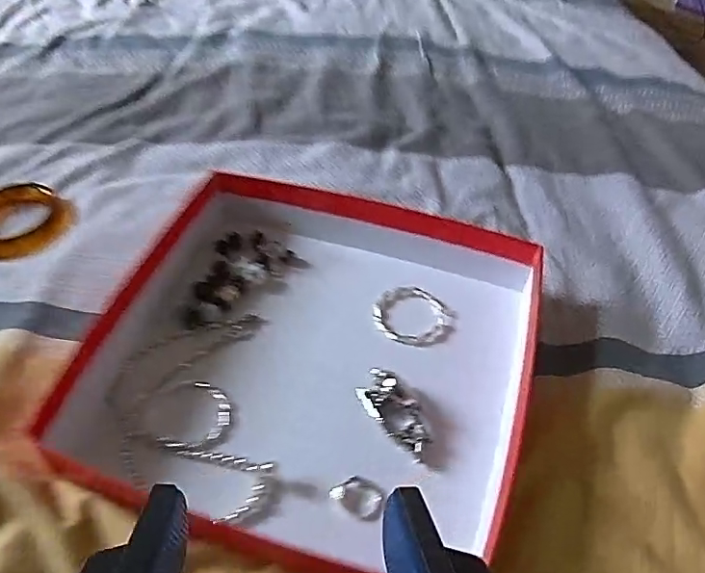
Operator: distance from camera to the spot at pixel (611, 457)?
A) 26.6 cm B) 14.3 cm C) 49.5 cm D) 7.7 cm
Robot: A) 26.6 cm
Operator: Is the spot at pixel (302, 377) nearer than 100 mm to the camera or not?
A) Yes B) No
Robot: B) No
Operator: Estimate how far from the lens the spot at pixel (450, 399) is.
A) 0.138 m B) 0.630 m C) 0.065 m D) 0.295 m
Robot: D) 0.295 m
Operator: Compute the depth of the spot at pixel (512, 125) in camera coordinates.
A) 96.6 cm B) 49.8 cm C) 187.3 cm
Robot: B) 49.8 cm
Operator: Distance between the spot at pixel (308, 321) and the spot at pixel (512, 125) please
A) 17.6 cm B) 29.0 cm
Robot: B) 29.0 cm
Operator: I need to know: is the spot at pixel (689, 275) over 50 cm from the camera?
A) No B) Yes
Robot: A) No
